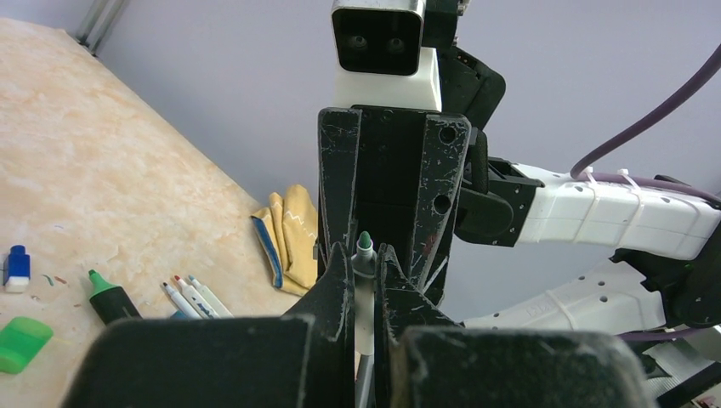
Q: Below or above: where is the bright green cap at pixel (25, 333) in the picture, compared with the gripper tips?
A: below
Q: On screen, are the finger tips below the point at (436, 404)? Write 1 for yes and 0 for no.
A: 0
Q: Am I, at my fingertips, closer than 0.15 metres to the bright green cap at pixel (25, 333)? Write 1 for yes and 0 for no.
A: 0
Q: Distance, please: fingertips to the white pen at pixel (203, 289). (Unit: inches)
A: 12.4
